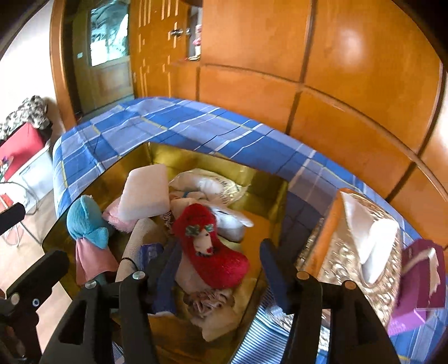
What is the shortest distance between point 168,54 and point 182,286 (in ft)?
4.904

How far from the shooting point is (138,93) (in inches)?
59.60

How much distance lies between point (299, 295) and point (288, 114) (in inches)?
19.34

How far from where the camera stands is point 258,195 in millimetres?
281

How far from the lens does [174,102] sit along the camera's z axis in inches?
24.12

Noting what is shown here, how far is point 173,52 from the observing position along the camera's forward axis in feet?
3.068

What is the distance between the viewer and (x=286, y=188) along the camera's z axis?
0.229 metres

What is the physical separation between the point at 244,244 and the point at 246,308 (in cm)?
8.8

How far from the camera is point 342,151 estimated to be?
377mm

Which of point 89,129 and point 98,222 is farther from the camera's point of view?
point 89,129

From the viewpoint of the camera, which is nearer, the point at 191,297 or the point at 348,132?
the point at 191,297

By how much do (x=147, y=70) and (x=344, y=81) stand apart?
1638mm

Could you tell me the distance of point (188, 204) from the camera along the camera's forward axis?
6.83 inches

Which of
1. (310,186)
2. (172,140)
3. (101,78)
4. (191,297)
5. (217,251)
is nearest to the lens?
(191,297)

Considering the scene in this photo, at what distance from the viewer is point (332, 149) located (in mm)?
398

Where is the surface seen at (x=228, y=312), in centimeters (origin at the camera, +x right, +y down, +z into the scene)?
(0.9, 11.3, 13.9)

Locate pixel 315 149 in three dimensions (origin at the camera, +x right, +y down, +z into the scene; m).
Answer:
(0.279, -0.134, 0.434)

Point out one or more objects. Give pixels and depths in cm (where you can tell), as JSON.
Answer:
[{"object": "gold tray", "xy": [280, 196]}, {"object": "red sock", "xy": [213, 246], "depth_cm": 17.0}]
